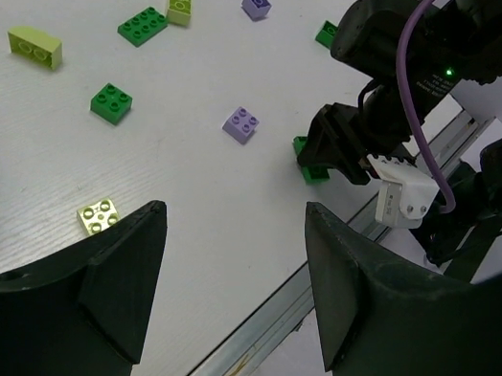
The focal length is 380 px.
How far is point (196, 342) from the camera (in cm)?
35.1
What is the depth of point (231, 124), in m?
0.458
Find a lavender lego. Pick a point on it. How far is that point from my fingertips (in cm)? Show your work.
Where the fingertips would meet: pixel (234, 209), depth ≈ 14.9 cm
Lavender lego: pixel (240, 124), depth ≈ 46.1 cm
Ahead = object depth − fingertip depth = 46.1 − 14.9 = 31.2 cm
Right of the fingertips ≈ -0.3 cm
Down from the fingertips ≈ -6.9 cm
Straight-line distance = √(ahead² + right² + down²) = √(31.2² + (-0.3)² + (-6.9)²) = 32.0 cm
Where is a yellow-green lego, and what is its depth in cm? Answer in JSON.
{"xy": [30, 43], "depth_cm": 38.8}
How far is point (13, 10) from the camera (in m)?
0.430
